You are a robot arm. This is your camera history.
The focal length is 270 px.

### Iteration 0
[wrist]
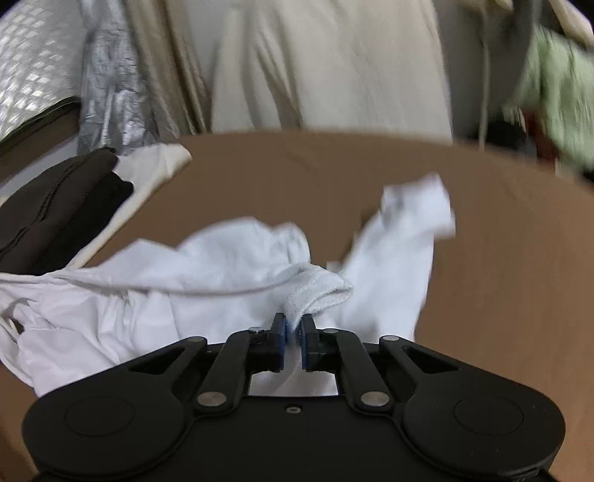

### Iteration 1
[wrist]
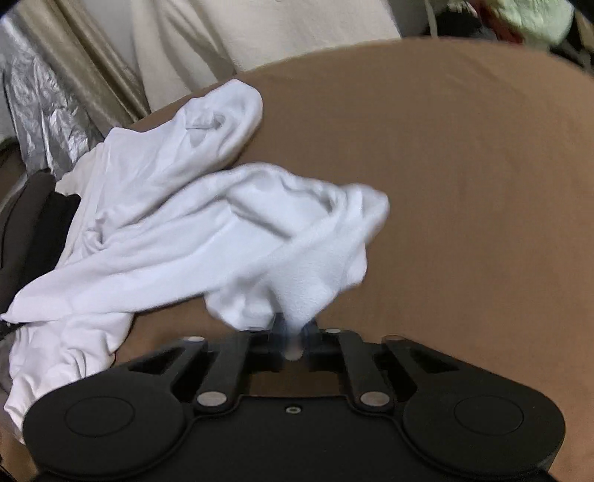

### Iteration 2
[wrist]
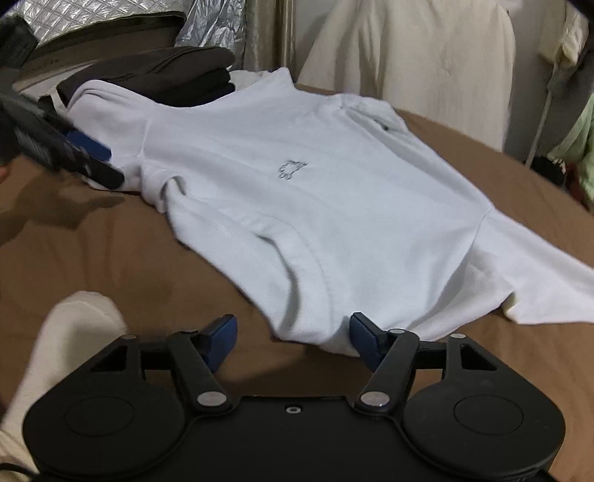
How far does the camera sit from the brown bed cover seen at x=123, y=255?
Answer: The camera is 213 mm from the brown bed cover seen at x=123, y=255.
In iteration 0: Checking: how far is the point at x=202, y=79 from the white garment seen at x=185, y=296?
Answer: They're about 1299 mm apart.
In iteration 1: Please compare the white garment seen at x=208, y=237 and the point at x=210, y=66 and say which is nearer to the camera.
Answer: The white garment seen at x=208, y=237 is closest.
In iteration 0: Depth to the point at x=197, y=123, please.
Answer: It's 1181 mm away.
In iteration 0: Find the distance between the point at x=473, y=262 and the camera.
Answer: It's roughly 274 mm from the lens.
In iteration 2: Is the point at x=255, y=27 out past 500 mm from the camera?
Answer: Yes.
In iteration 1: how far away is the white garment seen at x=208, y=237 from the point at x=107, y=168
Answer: 417 mm
